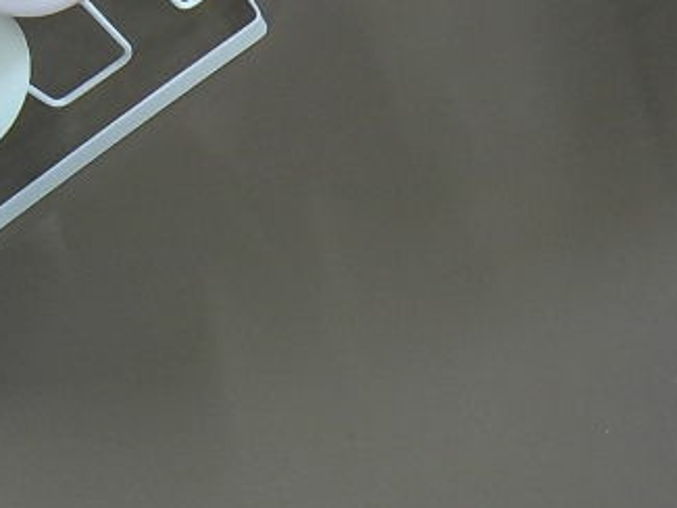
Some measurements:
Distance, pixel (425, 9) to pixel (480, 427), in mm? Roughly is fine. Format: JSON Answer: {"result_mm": 188}
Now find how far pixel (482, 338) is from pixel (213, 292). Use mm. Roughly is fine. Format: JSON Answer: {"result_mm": 121}
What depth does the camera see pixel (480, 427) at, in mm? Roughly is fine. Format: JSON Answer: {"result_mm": 405}
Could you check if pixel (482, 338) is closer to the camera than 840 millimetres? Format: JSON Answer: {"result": true}
